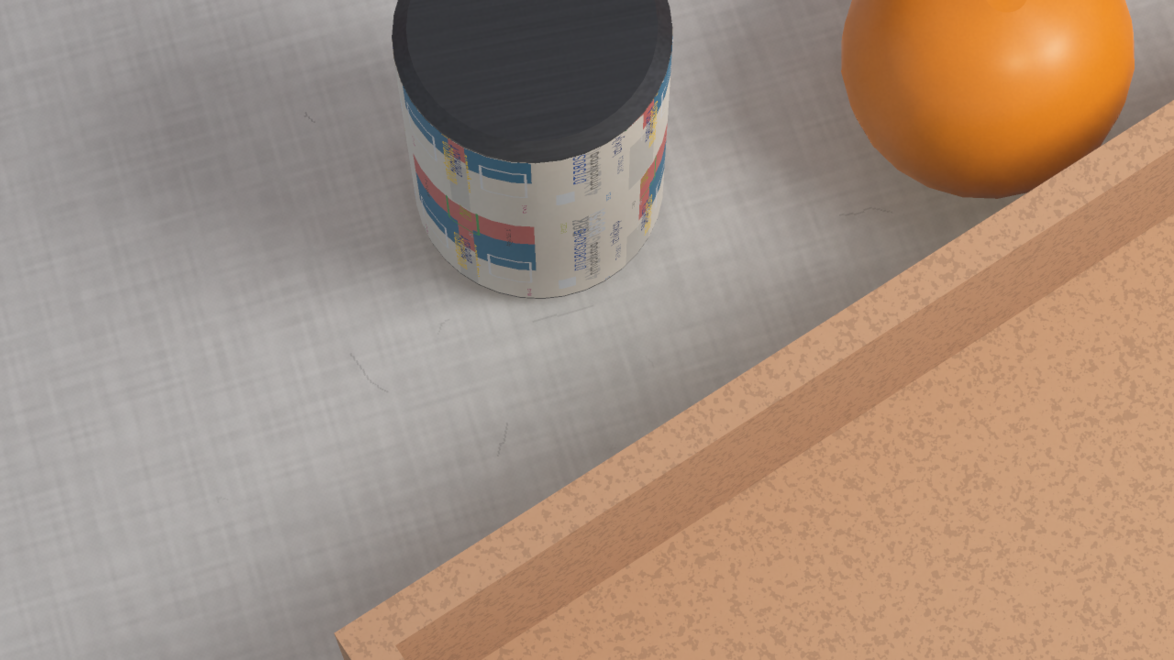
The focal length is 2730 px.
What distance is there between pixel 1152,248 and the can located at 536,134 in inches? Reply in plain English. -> The straight-line distance between pixel 1152,248 and the can located at 536,134 is 8.3in.
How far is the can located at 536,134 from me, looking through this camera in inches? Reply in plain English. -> Measured from the camera, the can located at 536,134 is 27.7in away.
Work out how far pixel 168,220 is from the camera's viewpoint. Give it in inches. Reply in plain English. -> Relative to the camera, pixel 168,220 sits at a depth of 32.0in.
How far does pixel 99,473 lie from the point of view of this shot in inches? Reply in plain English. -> The z-distance from the camera to pixel 99,473 is 31.0in.
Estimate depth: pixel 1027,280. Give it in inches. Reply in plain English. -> Pixel 1027,280 sits 30.3in from the camera.
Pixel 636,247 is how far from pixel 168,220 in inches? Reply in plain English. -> Pixel 636,247 lies at a distance from pixel 168,220 of about 5.5in.
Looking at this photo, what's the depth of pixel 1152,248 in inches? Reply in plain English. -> Pixel 1152,248 is at a depth of 31.8in.
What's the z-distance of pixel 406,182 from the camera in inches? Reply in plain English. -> Pixel 406,182 appears at a camera distance of 32.2in.
